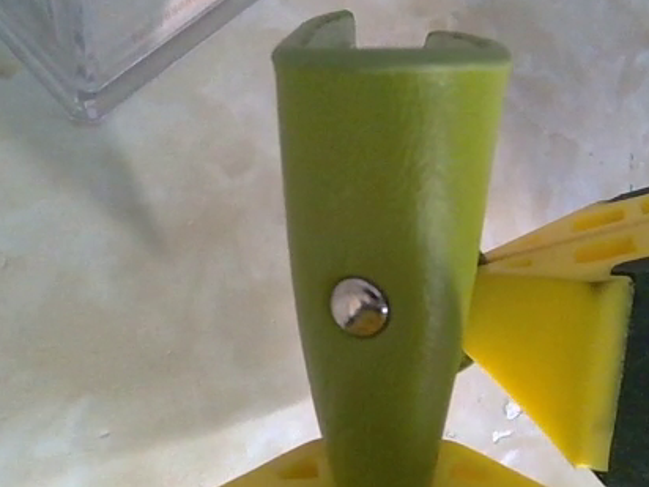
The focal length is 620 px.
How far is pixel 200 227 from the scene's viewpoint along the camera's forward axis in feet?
0.528

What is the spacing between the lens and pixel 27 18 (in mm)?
134

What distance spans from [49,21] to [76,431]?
3.45 inches

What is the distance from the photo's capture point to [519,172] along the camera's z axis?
22.9 centimetres

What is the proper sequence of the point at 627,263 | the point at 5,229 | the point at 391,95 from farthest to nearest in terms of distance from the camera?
the point at 5,229, the point at 627,263, the point at 391,95

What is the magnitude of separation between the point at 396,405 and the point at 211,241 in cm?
11.1

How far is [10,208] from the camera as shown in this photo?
13.8 centimetres

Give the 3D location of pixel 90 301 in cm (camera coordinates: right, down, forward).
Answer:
(-5.3, 1.3, 14.6)

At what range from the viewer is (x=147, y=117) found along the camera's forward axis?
155 mm

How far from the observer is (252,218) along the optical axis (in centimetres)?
16.9

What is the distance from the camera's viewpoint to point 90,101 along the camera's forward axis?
0.145m

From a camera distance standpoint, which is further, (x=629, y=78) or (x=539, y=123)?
(x=629, y=78)

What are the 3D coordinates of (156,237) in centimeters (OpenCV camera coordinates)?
(-4.1, -0.1, 15.5)

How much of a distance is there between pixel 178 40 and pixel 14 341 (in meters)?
0.080

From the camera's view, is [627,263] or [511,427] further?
[511,427]

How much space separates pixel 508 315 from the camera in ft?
0.342

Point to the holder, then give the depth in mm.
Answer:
(388, 232), 52 mm
